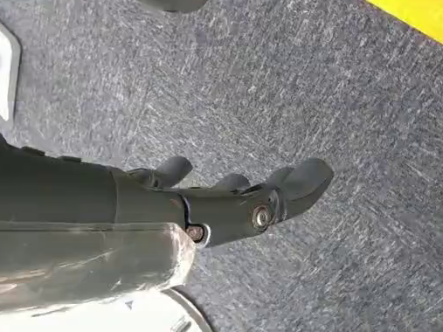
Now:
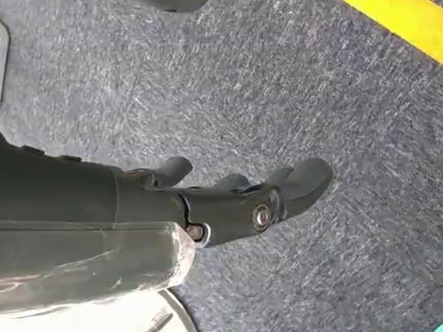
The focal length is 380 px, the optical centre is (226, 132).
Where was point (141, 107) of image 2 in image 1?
[154, 114]
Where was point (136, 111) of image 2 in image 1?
[149, 117]
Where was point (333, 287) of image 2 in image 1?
[357, 292]
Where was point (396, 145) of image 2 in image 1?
[420, 144]
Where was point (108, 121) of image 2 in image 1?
[122, 129]
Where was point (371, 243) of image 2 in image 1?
[396, 245]
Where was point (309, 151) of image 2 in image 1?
[328, 153]
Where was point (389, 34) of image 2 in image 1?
[409, 29]
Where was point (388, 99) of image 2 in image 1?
[410, 96]
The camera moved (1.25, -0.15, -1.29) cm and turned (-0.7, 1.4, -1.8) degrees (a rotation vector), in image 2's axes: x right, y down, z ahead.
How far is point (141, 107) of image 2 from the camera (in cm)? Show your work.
Same point in image 1: (154, 114)
Lens distortion: small
Corrected for the turn = (154, 114) rotated by (0.7, -1.4, 1.8) degrees = (145, 107)
Shift in x = 145 - 141 = 4 px, too small to triangulate
Depth by eye ≈ 87.9 cm
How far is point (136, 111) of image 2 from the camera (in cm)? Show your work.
Same point in image 1: (149, 117)
Lens distortion: small
Corrected for the turn = (149, 117) rotated by (0.7, -1.4, 1.8) degrees = (140, 110)
Shift in x = 140 - 136 = 4 px, too small to triangulate
Depth by eye ≈ 89.1 cm
